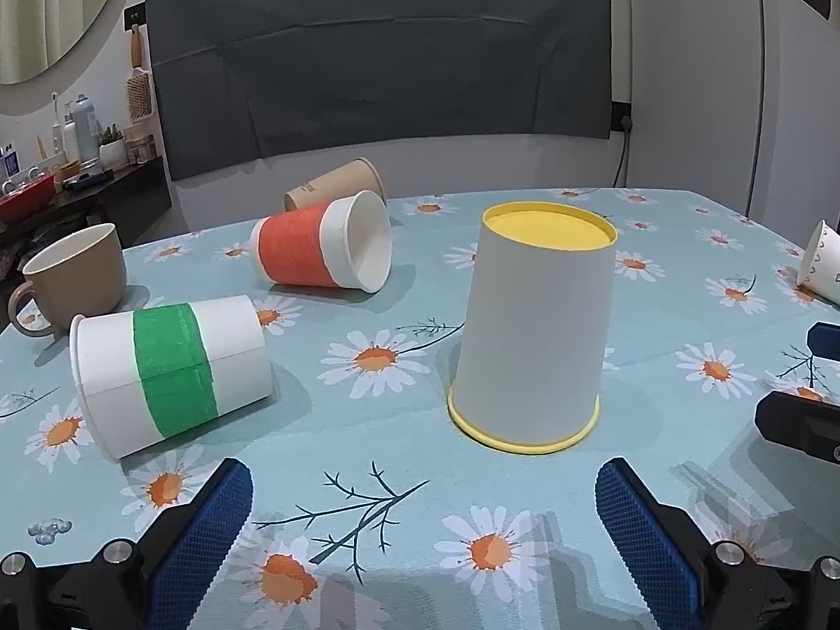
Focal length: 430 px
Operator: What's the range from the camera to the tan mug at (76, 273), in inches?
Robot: approximately 10 inches
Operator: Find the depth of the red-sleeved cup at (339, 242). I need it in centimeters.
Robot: approximately 26 centimeters
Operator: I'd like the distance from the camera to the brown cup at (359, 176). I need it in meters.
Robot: approximately 0.39 meters
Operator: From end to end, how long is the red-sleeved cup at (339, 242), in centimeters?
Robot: approximately 10 centimeters
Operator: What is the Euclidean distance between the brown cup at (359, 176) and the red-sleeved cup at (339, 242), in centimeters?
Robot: approximately 16 centimeters
